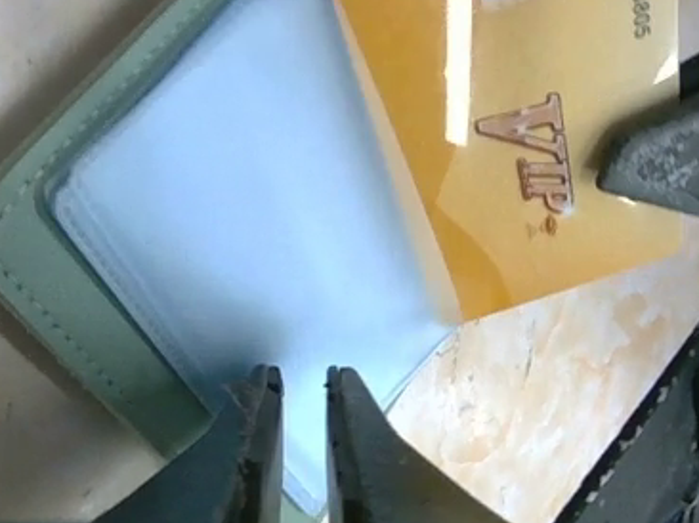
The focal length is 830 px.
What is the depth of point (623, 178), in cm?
15.2
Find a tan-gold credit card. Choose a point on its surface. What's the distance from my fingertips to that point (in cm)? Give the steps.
Where the fingertips would meet: pixel (301, 388), depth ≈ 14.9 cm
Tan-gold credit card: pixel (510, 14), depth ≈ 13.7 cm
Forward = object depth − fingertip depth = 13.7 − 14.9 = -1.2 cm
Right of the fingertips ≈ 3.5 cm
Down from the fingertips ≈ -6.4 cm
Distance = √(forward² + right² + down²) = √((-1.2)² + 3.5² + (-6.4)²) = 7.4 cm
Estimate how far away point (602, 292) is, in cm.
27.2
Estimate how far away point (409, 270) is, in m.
0.176
